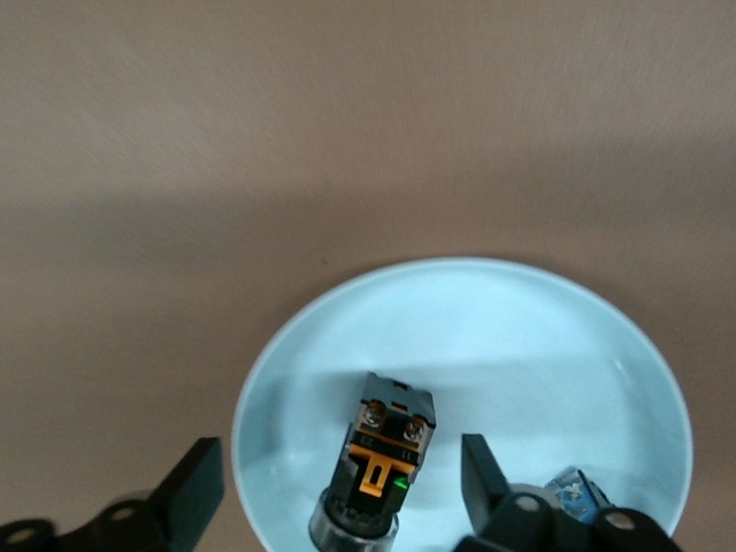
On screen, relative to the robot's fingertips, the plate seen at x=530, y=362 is higher.
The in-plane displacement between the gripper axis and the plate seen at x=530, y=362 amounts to 76 millimeters right and 26 millimeters up.
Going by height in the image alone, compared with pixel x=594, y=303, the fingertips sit lower.
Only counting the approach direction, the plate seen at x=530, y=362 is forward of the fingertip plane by 23 millimeters.
